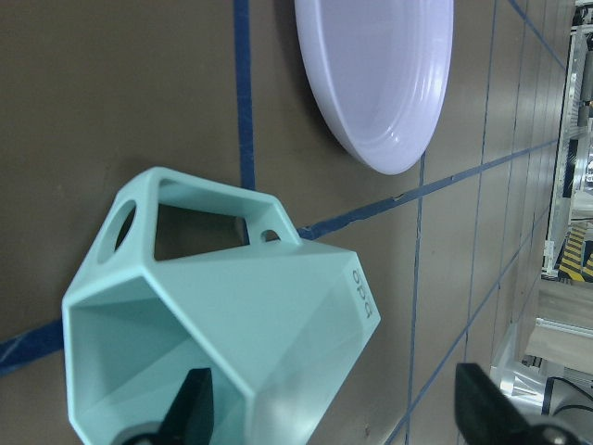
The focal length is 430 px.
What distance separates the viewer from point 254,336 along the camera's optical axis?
0.415 feet

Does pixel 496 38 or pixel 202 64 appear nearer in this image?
pixel 202 64

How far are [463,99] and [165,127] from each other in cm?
41.8

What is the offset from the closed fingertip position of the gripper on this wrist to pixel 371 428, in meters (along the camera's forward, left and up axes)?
(0.216, -0.051, -0.122)

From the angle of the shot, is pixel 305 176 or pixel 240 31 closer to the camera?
pixel 240 31

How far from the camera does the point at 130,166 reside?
154 mm

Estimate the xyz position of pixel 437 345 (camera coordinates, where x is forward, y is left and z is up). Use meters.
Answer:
(0.523, -0.169, -0.147)

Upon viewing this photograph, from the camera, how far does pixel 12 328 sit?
0.128 m

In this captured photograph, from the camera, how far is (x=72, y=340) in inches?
5.60

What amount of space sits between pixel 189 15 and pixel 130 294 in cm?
10.8

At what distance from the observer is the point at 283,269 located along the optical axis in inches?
5.96

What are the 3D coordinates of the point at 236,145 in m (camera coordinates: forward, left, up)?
(0.197, 0.028, 0.036)

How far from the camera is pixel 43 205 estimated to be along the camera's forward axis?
131 millimetres

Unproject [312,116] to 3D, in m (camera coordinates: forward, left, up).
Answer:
(0.244, -0.008, 0.061)

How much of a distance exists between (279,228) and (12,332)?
10.7 cm

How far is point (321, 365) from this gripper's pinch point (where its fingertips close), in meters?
0.016

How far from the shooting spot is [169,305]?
115 mm

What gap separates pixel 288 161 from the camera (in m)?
0.231

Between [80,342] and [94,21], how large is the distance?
0.105 meters

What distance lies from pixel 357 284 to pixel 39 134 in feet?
0.418

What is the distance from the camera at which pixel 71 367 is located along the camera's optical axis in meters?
0.144

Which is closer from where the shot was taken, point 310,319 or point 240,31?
point 310,319

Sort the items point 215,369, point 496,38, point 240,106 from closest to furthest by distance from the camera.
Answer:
point 215,369
point 240,106
point 496,38

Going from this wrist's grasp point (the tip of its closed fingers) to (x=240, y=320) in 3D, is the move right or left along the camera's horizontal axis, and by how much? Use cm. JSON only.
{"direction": "left", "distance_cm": 3.0}

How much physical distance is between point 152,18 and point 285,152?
94 mm

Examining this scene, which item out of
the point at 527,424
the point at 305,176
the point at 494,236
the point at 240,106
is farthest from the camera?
the point at 494,236

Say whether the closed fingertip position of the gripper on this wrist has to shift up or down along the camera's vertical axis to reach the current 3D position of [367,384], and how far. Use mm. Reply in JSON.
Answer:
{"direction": "down", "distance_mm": 76}
